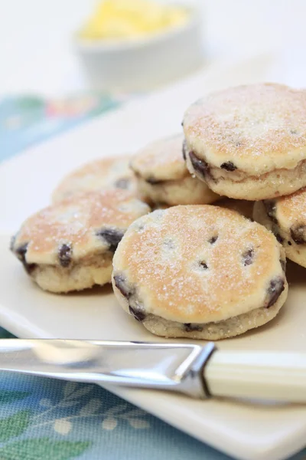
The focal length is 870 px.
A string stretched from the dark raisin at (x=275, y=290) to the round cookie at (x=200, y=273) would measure 2.8 centimeters.
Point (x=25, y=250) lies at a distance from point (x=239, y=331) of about 10.2 centimeters.
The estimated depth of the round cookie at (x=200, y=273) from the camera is 32.0 centimeters.
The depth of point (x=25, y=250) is 36.3 centimeters.
